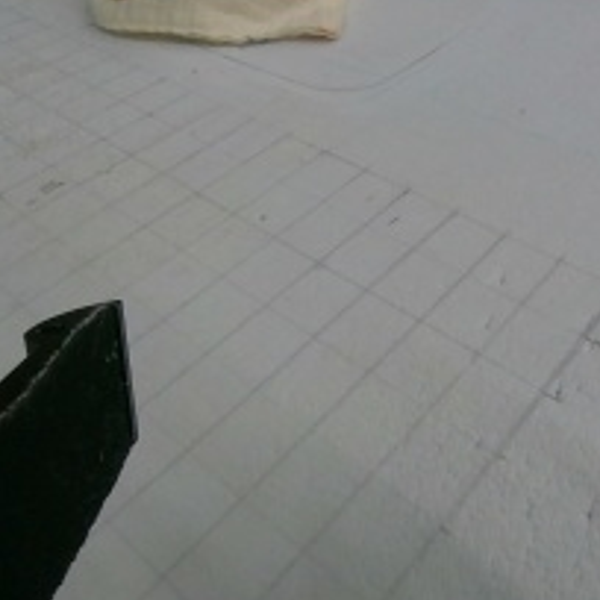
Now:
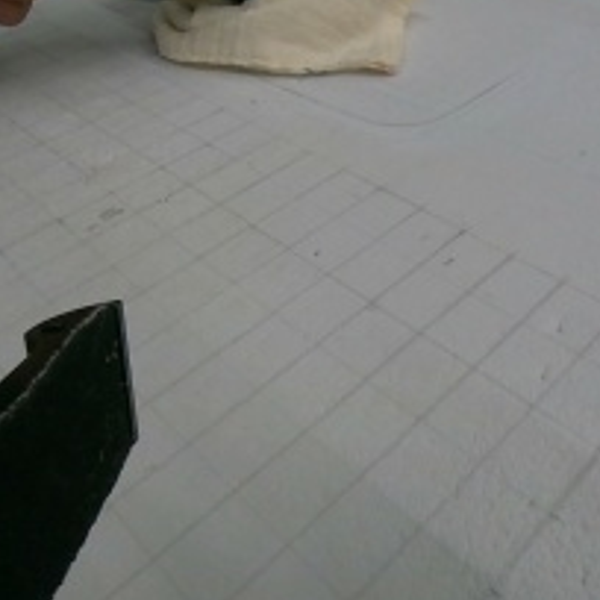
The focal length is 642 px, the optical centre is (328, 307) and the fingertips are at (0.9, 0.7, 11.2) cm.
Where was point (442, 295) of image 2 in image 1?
[388, 253]
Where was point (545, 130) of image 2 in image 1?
[485, 91]
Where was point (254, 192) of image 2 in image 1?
[198, 160]
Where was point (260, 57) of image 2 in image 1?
[199, 26]
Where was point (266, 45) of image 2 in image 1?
[205, 14]
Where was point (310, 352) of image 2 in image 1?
[259, 313]
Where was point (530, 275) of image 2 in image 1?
[473, 229]
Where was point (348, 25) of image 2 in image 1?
out of view
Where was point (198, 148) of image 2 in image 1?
[139, 119]
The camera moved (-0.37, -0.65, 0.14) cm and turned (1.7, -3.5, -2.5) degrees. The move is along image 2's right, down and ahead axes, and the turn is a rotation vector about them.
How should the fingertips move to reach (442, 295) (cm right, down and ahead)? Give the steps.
Match in image 1: (388, 253)
Lens distortion: small
Without the rotation = (388, 253) rotated by (-1.7, 3.5, 2.5) degrees = (430, 275)
Disparity in y = 275 − 295 = -20 px
Pixels from centre = 275 − 307 = -32 px
Depth = (focal length × move down − pixels from centre × move ahead) / disparity = (642 × (-0.65) − (-32) × 0.14) / (-20) = (-417.3 − (-4.48)) / (-20) = -412.82 / (-20) = 20.6 cm
Right of the camera = (x − centre x) × depth / focal length = (442 − 328) × 20.6 / 642 = 3.7 cm
Down from the camera = (y − centre y) × depth / focal length = (295 − 307) × 20.6 / 642 = -0.4 cm
From the fingertips = (right, down, depth) − fingertips = (3.7, -0.4, 20.6) − (0.9, 0.7, 11.2) = (2.8, -1.1, 9.4) cm
Would closing now pinch that exact spot? no
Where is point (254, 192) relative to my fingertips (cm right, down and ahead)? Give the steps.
Match in image 1: (198, 160)
Lens distortion: small, but the shift is too small to rely on once the turn is undone
Estimated depth ≈ 24.6 cm
Right of the camera = (x − centre x) × depth / focal length = (254 − 328) × 24.6 / 642 = -2.8 cm
Down from the camera = (y − centre y) × depth / focal length = (192 − 307) × 24.6 / 642 = -4.4 cm
From the fingertips = (right, down, depth) − fingertips = (-2.8, -4.4, 24.6) − (0.9, 0.7, 11.2) = (-3.7, -5.1, 13.4) cm
Would closing now pinch that exact spot? no
